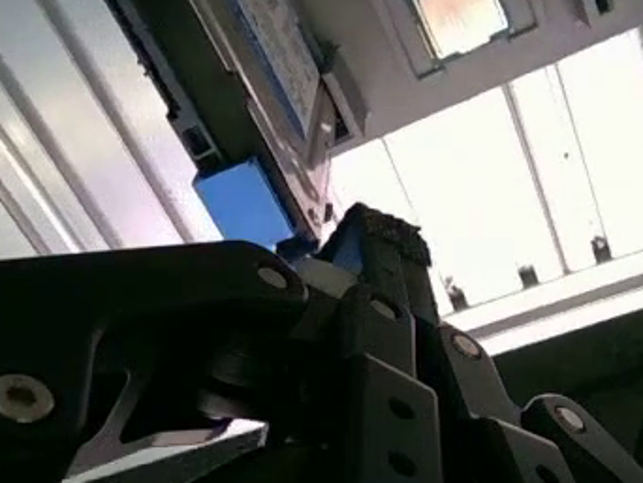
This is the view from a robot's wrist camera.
more distant: point (262, 194) or point (529, 241) = point (529, 241)
direct distance point (529, 241)–point (410, 269) (centimeters) = 26.4
relative depth point (589, 367) wrt point (207, 32) (centimeters) = 120.8
point (207, 32) to point (262, 194) dist (centimeters) = 4.5
point (250, 117) distance to camera (centimeters) = 20.8
